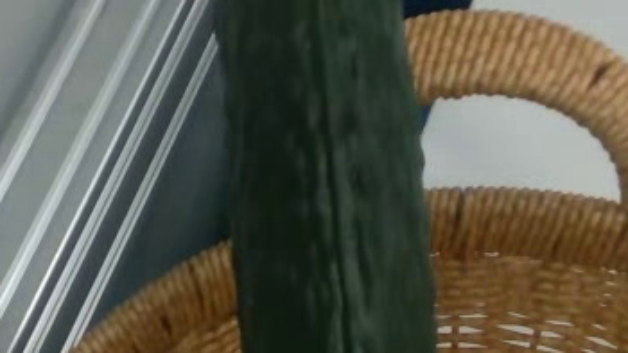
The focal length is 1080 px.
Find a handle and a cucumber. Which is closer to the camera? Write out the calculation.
Handle: pixel (605, 94), depth ≈ 26.2 cm
Cucumber: pixel (327, 235), depth ≈ 14.5 cm
Depths: 14.5 < 26.2
Closer to the camera: cucumber
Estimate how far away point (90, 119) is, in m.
0.461
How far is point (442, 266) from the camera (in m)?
0.315
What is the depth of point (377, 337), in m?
0.146
